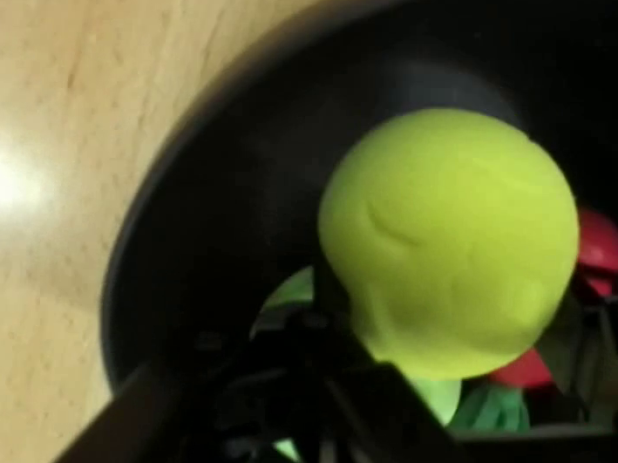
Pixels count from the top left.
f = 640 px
The real-world width of the yellow-green fruit is close to 5.3 centimetres.
In the depth comparison of the yellow-green fruit and the red toy, the closer one is the yellow-green fruit.
distance from the red toy at (601,241) to the yellow-green fruit at (449,210) is roughly 8.2 centimetres
